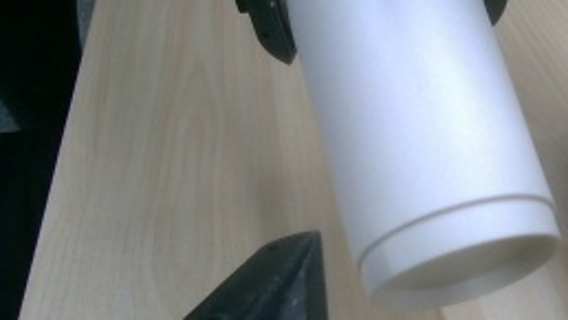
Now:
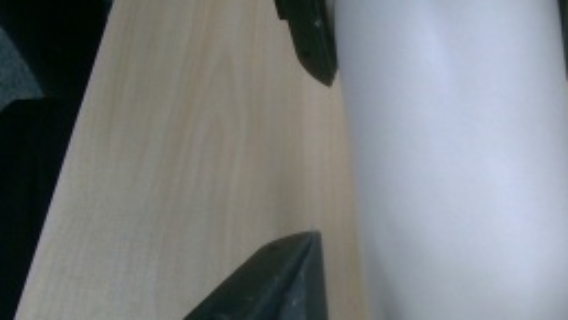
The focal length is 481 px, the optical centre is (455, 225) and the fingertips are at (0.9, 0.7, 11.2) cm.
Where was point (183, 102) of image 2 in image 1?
[163, 106]
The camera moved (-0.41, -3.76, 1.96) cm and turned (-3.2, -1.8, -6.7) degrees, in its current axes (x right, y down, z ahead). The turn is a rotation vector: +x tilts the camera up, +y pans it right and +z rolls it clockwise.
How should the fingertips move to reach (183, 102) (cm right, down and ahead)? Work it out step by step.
Match in image 1: (163, 106)
Lens distortion: small
Corrected for the turn = (163, 106) rotated by (3.2, 1.8, 6.7) degrees = (196, 47)
Shift in y = 47 - 102 = -55 px
Pixels from centre = 47 - 225 = -178 px
Depth = (focal length · move down - pixels from centre · move ahead) / shift = (481 · (-3.76) - (-178) · 1.96) / (-55) = (-1808.56 - (-348.88)) / (-55) = -1459.68 / (-55) = 26.5 cm
Right of the camera = (x - centre x) · depth / focal length = (183 - 455) · 26.5 / 481 = -15.0 cm
Down from the camera = (y - centre y) · depth / focal length = (102 - 225) · 26.5 / 481 = -6.8 cm
Offset = (right, down, depth) - fingertips = (-15.0, -6.8, 26.5) - (0.9, 0.7, 11.2) = (-15.9, -7.5, 15.3) cm
Between the fingers? no
